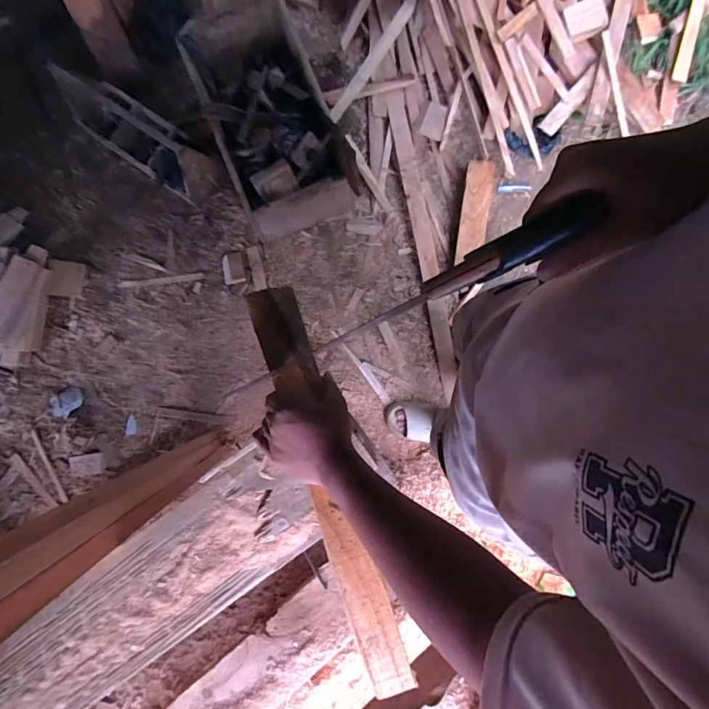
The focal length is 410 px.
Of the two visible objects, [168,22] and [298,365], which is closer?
[298,365]

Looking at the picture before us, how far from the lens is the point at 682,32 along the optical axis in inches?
45.73

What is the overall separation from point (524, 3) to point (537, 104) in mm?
280

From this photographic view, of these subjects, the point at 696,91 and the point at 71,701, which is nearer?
the point at 71,701

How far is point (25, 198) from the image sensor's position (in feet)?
4.472

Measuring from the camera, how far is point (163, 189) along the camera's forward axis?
4.530 feet

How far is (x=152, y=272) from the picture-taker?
1.352 m

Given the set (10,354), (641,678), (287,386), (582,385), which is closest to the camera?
(641,678)

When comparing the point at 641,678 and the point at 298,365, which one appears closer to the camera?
the point at 641,678

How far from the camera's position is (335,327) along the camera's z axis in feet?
4.326

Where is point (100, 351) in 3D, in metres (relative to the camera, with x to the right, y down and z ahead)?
(-0.810, -0.010, 1.311)

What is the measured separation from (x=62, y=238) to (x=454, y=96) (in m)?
1.369

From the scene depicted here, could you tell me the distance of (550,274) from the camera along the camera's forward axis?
1.045 ft

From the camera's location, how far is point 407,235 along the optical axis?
1.367m

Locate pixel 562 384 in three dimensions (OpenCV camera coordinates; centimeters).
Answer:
(15.3, 2.2, 30.2)

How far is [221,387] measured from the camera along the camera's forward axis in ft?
4.238

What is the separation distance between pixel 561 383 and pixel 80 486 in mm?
1388

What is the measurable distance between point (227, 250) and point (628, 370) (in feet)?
4.294

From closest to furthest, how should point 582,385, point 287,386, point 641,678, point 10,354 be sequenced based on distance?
point 641,678
point 582,385
point 287,386
point 10,354

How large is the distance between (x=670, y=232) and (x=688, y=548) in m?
0.205

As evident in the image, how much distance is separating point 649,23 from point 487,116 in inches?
19.31

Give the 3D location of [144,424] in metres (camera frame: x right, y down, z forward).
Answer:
(-0.660, 0.220, 1.289)

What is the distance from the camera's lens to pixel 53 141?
1.386 meters
